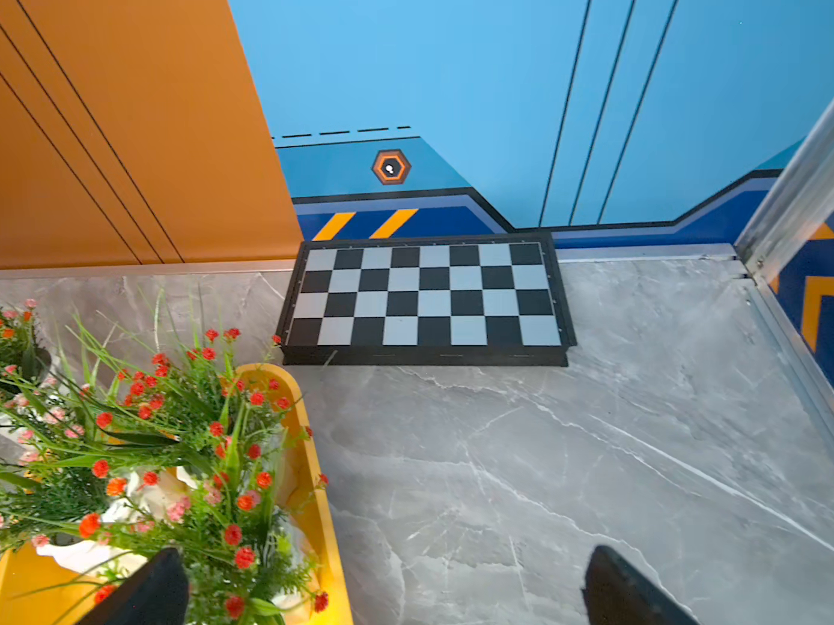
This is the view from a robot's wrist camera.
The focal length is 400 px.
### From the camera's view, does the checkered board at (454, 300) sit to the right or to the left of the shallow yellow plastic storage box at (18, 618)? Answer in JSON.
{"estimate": "right"}

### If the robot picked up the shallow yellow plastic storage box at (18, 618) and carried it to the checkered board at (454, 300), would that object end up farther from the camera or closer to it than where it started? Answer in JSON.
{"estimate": "farther"}

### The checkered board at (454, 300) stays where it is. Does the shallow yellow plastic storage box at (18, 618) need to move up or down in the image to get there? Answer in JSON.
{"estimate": "up"}

